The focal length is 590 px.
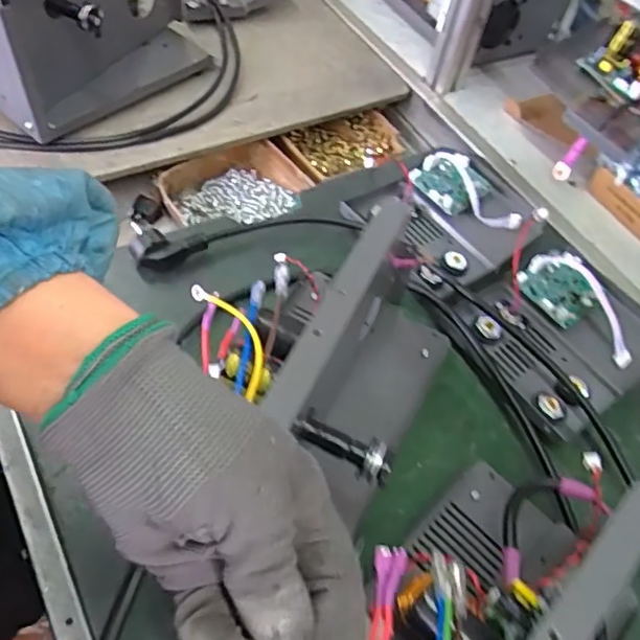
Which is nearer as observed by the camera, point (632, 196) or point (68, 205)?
point (68, 205)

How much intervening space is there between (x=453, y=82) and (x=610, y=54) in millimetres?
200

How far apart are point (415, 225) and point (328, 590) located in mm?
493

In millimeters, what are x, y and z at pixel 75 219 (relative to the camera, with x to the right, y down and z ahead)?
(-99, -41, 238)

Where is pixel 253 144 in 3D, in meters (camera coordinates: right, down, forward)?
(-0.087, -0.230, 0.773)

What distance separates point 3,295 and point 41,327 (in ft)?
0.06

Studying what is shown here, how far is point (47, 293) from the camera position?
212 mm

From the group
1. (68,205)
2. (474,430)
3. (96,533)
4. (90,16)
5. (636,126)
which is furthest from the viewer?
(636,126)

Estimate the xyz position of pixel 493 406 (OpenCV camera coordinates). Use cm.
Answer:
(16.0, 8.0, 54.4)

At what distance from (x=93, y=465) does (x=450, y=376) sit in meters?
0.40

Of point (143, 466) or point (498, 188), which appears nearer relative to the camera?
point (143, 466)

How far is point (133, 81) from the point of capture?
79.9 cm

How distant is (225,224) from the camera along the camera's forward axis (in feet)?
2.02

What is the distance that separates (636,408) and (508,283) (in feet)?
0.54

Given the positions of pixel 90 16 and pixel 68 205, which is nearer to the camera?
pixel 68 205

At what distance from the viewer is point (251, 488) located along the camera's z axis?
196 millimetres

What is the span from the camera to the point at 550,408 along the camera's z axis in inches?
20.67

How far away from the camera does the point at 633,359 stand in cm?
55.7

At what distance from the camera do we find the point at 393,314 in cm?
57.0

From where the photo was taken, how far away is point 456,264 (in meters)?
0.61

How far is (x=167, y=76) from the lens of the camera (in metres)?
0.80

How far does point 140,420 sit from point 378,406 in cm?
35.4

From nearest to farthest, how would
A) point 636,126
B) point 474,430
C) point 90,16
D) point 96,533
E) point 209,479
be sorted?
point 209,479, point 96,533, point 474,430, point 90,16, point 636,126
